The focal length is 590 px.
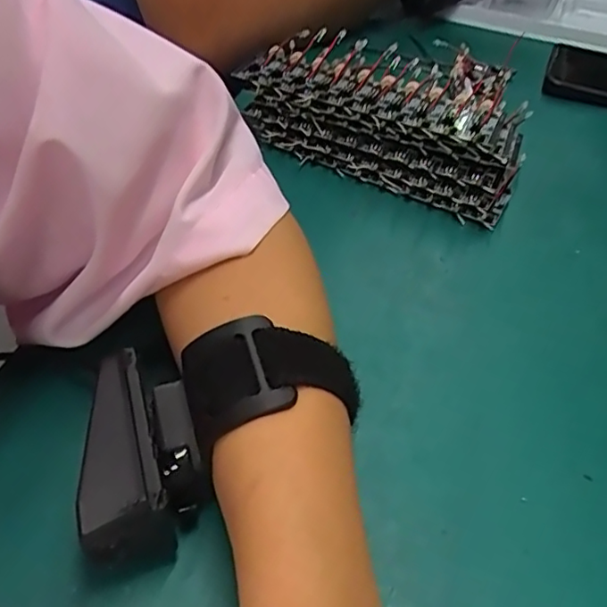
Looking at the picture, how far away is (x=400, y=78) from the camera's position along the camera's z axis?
37.9cm

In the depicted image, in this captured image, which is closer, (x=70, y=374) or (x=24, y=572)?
(x=24, y=572)

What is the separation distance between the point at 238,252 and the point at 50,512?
0.11 meters

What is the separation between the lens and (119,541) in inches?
7.05

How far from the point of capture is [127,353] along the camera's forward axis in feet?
0.73

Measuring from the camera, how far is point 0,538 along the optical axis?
8.07 inches

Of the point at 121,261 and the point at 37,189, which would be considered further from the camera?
the point at 121,261

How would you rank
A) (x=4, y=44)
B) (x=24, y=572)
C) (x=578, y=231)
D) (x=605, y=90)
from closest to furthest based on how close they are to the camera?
(x=4, y=44) < (x=24, y=572) < (x=578, y=231) < (x=605, y=90)

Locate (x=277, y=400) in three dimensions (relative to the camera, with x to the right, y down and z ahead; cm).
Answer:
(-0.8, 2.8, 17.4)

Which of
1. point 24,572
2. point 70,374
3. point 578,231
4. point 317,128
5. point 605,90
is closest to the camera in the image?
point 24,572

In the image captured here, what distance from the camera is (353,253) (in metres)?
0.35

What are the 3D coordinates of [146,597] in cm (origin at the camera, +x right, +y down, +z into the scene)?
(-5.2, 9.7, 19.5)

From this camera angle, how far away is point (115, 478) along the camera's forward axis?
18.1 centimetres

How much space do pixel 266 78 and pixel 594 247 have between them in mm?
218

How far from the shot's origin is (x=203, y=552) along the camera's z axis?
0.674ft

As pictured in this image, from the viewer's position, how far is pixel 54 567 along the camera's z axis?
20.0 centimetres

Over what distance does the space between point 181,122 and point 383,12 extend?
401 millimetres

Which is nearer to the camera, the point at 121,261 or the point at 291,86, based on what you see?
the point at 121,261

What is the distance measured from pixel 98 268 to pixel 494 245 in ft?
0.72

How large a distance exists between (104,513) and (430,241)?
23.2 cm

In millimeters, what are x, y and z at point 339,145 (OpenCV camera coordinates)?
(22, -97, 360)

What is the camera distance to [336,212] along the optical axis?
1.178 feet

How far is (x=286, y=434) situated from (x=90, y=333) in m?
0.10
